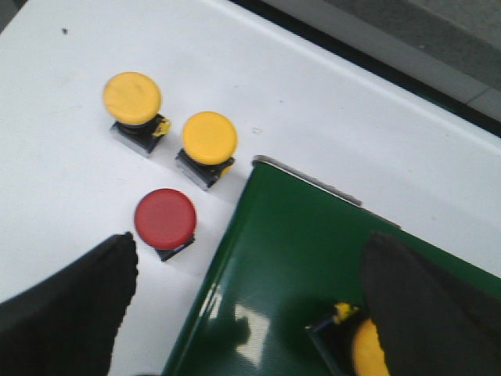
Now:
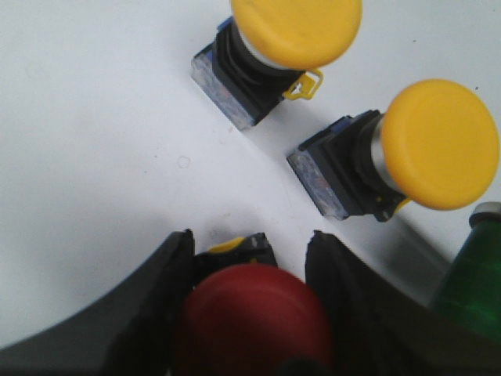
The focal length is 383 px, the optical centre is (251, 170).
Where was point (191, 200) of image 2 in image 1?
[128, 200]
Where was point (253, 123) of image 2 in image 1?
[148, 152]
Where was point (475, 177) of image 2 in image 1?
[225, 146]
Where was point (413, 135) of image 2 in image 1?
[192, 136]
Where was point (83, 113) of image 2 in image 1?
[61, 171]
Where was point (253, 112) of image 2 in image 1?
[143, 147]
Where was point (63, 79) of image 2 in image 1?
[48, 158]
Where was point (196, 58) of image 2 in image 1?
[111, 129]
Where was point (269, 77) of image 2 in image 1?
[139, 129]
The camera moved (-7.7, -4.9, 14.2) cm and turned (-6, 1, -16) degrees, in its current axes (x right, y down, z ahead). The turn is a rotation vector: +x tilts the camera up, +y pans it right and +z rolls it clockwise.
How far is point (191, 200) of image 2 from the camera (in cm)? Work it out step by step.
Match in image 1: (128, 200)
Lens distortion: small
With the camera's turn undone = (128, 200) rotated by (6, -1, 16) degrees = (122, 124)
Parallax in y = 124 - 200 = -76 px
Pixels from centre = 124 - 170 = -46 px
Depth = (focal length · move down - pixels from centre · move ahead) / parallax = (383 · (-4.9) - (-46) · 14.2) / (-76) = (-1876.7 - (-653.2)) / (-76) = -1223.5 / (-76) = 16.1 cm
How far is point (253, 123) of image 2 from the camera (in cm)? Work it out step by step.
Match in image 1: (148, 152)
Lens distortion: small
With the camera's turn undone = (148, 152) rotated by (6, -1, 16) degrees = (154, 82)
Parallax in x = 154 - 253 = -99 px
Pixels from centre = 154 - 251 = -97 px
Depth = (focal length · move right - pixels from centre · move ahead) / parallax = (383 · (-7.7) - (-97) · 14.2) / (-99) = (-2949.1 - (-1377.4)) / (-99) = -1571.7 / (-99) = 15.9 cm
